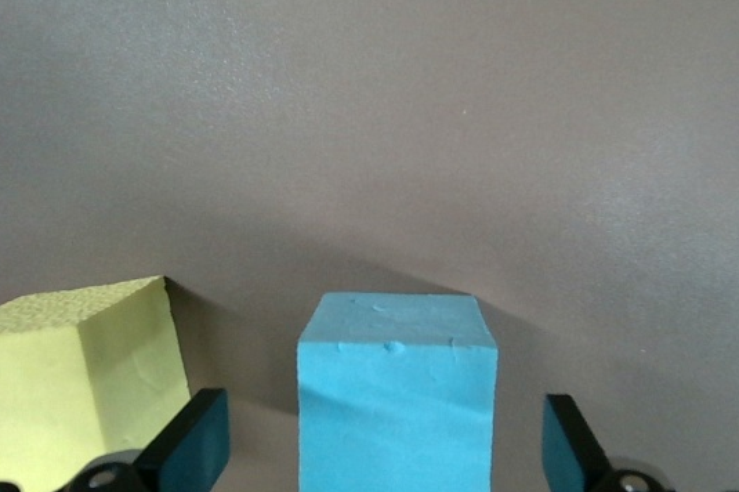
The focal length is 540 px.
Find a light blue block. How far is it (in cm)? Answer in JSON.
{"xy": [395, 368], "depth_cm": 16.4}
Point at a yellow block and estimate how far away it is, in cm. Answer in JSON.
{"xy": [79, 375], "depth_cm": 16.2}
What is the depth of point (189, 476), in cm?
12.6
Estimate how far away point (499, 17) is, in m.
0.208
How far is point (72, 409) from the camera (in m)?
0.163
